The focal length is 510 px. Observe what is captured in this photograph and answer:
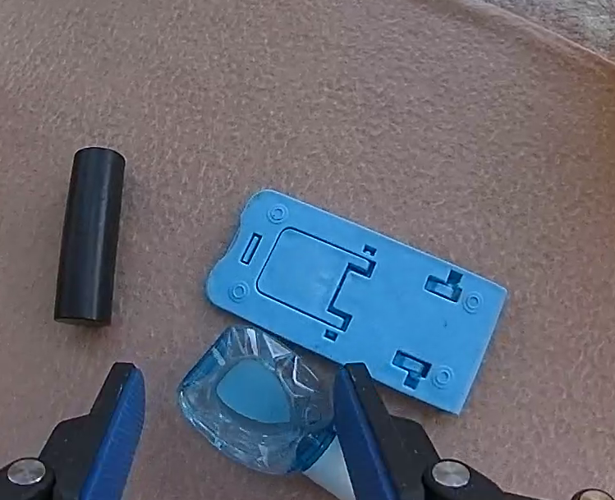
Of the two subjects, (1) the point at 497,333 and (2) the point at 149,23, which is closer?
(1) the point at 497,333

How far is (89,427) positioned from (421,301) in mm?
87

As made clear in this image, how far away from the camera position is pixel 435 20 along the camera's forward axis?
0.167 meters

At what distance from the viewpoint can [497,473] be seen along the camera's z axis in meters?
0.126

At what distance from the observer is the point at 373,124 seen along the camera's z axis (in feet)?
0.509

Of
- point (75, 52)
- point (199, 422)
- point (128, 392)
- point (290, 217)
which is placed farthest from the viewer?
point (75, 52)

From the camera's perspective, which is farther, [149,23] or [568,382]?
[149,23]

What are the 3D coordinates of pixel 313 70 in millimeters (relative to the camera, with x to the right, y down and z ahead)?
(3, -59, 161)

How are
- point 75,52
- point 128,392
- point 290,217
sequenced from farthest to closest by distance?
point 75,52 → point 290,217 → point 128,392

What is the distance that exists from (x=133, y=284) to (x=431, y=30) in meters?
0.132

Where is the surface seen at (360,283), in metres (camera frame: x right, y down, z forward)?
(0.014, 0.009, 0.135)

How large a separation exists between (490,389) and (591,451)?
40 mm

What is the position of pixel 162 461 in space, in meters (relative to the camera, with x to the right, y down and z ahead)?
(-0.039, 0.059, 0.128)

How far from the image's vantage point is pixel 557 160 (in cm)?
15.1

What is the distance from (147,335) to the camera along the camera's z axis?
0.453 feet

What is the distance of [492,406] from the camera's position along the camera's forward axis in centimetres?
13.1

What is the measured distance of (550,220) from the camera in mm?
145

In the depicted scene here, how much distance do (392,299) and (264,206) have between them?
0.145 ft

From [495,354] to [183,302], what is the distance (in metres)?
0.090

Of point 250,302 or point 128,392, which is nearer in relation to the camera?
point 128,392

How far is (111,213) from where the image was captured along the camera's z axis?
0.138 meters

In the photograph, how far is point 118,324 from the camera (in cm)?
13.9
